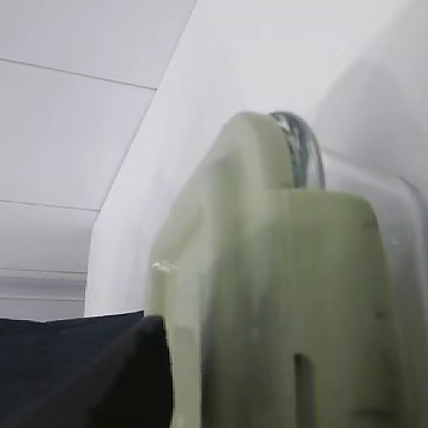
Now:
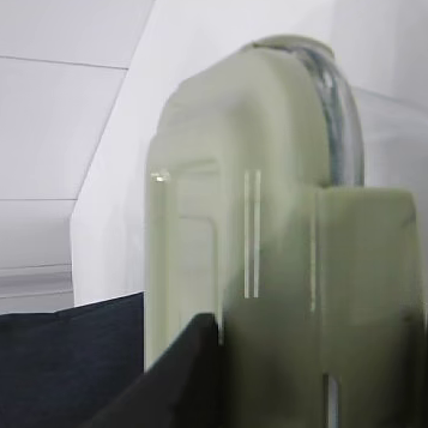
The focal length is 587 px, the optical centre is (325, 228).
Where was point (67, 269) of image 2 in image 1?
[83, 278]
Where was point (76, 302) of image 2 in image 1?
[84, 312]
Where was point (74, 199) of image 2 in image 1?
[98, 210]
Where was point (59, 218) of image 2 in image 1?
[82, 228]
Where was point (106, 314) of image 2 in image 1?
[95, 329]
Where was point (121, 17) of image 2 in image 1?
[152, 39]
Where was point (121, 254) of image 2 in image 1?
[128, 270]
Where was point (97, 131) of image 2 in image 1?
[123, 146]
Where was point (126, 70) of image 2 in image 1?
[154, 90]
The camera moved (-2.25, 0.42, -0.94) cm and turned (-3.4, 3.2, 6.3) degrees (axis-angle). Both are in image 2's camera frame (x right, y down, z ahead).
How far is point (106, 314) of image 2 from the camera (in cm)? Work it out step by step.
In image 1: (95, 329)
Lens distortion: small
Corrected for the turn = (95, 329) rotated by (3.4, -3.2, -6.3) degrees = (70, 322)
Shift in x = 70 - 106 = -36 px
Pixels from centre = 70 - 325 = -255 px
Depth = (focal length * move right - pixels from centre * move ahead) / shift = (587 * (-2.25) - (-255) * (-0.94)) / (-36) = (-1320.75 - 239.7) / (-36) = -1560.45 / (-36) = 43.3 cm
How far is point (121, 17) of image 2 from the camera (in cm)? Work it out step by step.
In image 1: (152, 39)
Lens distortion: small
Corrected for the turn = (152, 39) rotated by (3.4, -3.2, -6.3) degrees = (89, 19)
Shift in x = 89 - 121 = -32 px
Pixels from centre = 89 - 325 = -236 px
Depth = (focal length * move right - pixels from centre * move ahead) / shift = (587 * (-2.25) - (-236) * (-0.94)) / (-32) = (-1320.75 - 221.84) / (-32) = -1542.59 / (-32) = 48.2 cm
